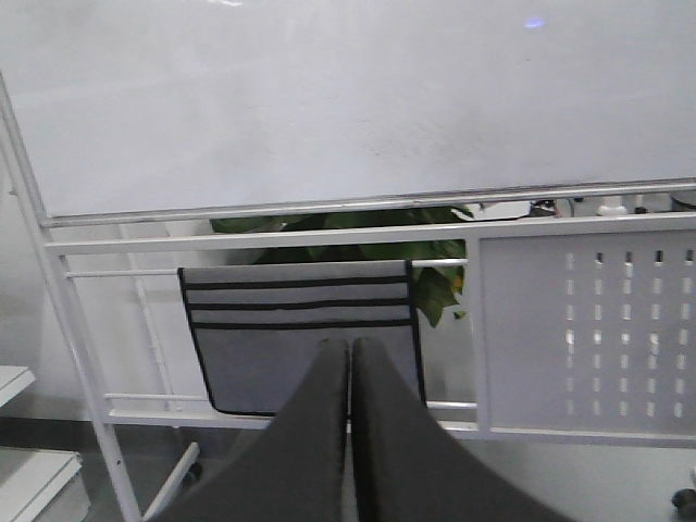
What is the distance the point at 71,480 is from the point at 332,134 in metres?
1.109

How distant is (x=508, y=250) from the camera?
821 mm

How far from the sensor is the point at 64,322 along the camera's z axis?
39.52 inches

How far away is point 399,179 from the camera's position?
2.666 feet

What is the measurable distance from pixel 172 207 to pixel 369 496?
87.8 cm

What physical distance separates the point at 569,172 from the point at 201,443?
1222 mm

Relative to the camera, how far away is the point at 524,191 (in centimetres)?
78.8

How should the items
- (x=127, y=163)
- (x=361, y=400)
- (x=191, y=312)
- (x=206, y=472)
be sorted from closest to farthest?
(x=361, y=400), (x=127, y=163), (x=191, y=312), (x=206, y=472)

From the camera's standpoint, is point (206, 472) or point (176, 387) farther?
point (206, 472)

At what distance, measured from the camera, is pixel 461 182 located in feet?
2.611

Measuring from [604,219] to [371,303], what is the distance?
1.217 feet

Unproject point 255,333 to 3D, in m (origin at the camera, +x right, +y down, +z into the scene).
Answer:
(-0.155, 0.151, 0.926)

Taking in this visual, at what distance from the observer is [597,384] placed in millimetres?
844

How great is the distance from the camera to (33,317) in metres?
1.475

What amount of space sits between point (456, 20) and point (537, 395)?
1.955 ft

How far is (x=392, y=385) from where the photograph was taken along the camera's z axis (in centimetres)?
9.3

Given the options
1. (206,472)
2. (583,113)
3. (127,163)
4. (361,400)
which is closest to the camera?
(361,400)

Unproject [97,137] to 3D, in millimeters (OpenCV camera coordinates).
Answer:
(-396, -174, 866)

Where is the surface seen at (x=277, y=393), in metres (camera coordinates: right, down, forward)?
(-0.121, 0.267, 0.974)

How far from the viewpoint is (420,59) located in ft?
2.439

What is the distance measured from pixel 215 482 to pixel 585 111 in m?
0.778

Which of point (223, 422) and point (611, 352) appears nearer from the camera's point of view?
point (611, 352)

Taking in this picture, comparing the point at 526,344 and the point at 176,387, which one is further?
the point at 176,387
